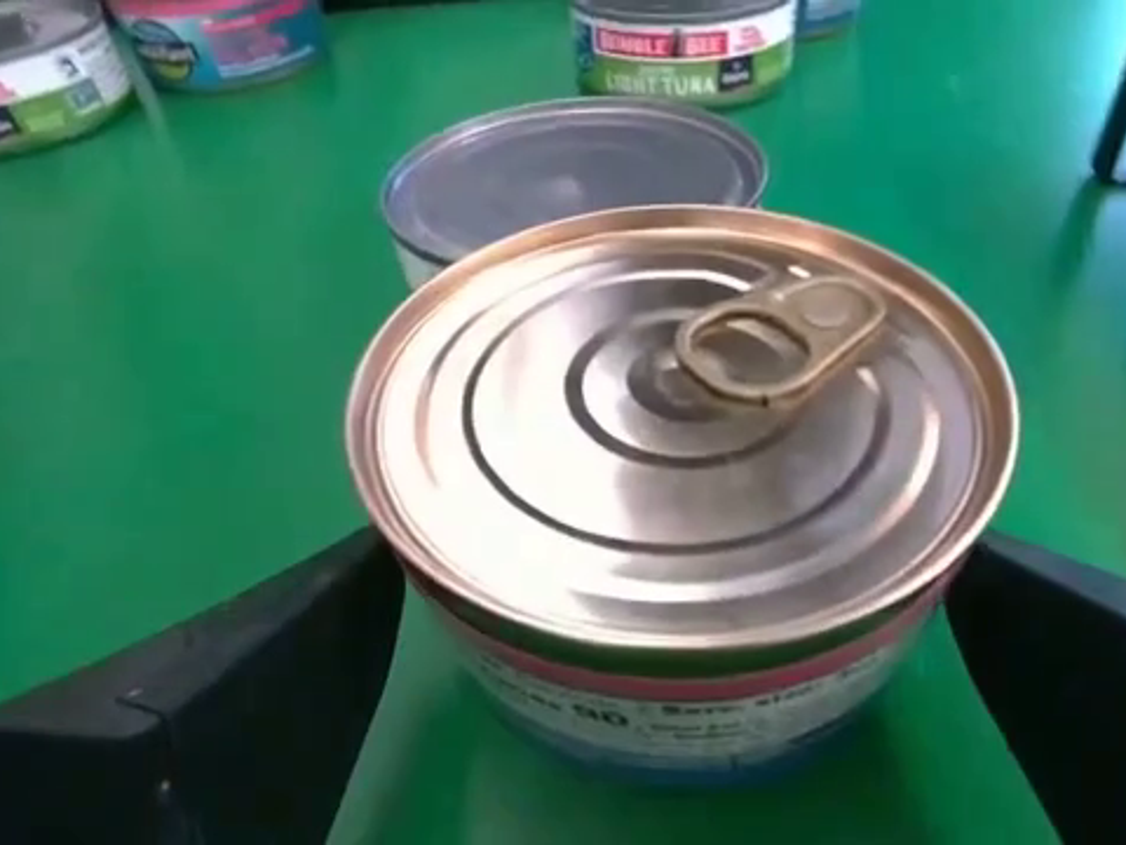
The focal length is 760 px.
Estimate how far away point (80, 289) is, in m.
0.210
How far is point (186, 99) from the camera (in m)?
0.322
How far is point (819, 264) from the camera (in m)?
0.110
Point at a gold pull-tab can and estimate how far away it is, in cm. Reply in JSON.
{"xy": [681, 447], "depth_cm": 8.9}
